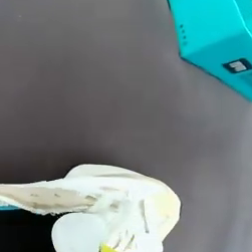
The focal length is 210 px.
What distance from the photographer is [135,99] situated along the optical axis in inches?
11.19

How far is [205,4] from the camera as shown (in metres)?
0.318

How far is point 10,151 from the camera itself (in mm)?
180

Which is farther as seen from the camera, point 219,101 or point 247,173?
point 247,173

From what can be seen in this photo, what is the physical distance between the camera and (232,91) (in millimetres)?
489

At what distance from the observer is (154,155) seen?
0.287m

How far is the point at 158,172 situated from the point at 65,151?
0.138 meters

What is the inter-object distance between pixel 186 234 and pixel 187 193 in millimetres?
70

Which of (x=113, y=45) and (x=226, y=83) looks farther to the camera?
(x=226, y=83)

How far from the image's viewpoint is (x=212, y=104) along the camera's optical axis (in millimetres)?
408

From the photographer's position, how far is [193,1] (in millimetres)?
341

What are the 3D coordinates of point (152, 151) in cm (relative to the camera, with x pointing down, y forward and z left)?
(3.3, 28.6, -3.6)

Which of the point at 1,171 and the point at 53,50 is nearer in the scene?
the point at 1,171

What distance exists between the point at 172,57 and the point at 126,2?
0.402 feet

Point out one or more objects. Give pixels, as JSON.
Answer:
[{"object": "sneaker", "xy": [29, 197]}]

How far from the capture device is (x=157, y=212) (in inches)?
7.38

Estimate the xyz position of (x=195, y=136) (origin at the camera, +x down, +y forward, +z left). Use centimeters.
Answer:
(1.5, 35.2, -12.0)

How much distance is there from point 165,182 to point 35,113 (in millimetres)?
197
